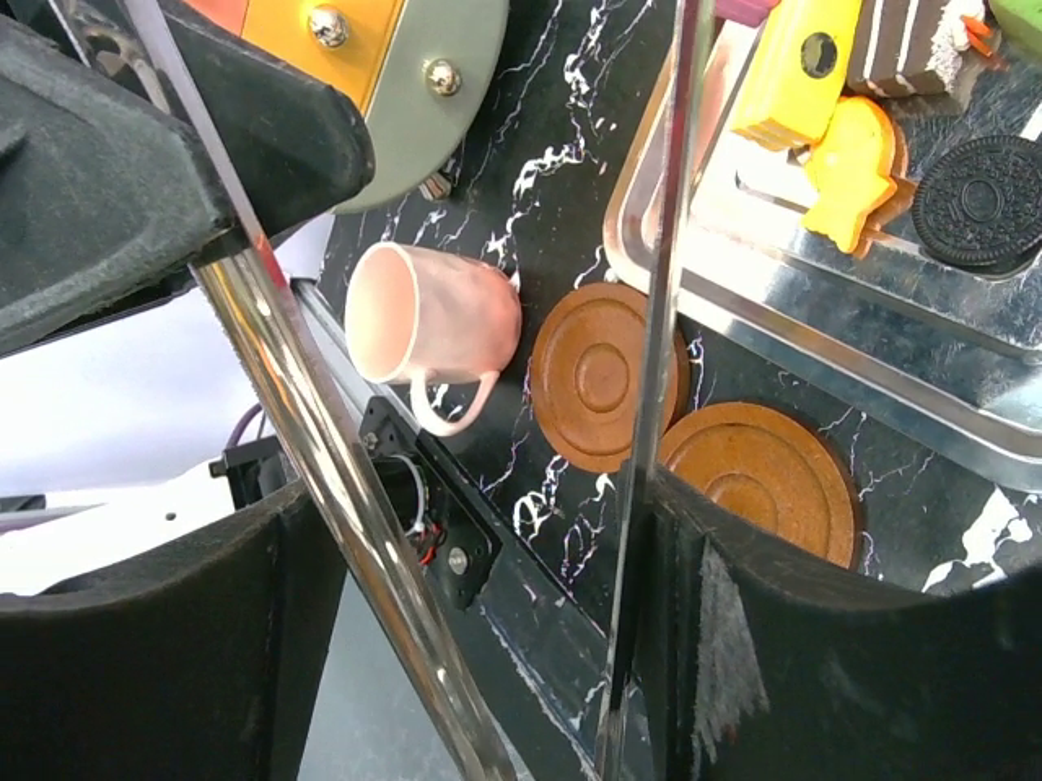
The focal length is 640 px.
Input: Before I do anything, I need to know how wide the pink cup near [432, 316] is. (in cm) Just the number.
Output: 11.5
Input: camera to the pink cup near [432, 316] distance pls
(in cm) Just the number.
Output: 37.2
Input: Camera-wise, the yellow sweet near [849, 166] or the brown saucer near [588, 350], which is closer?
Output: yellow sweet
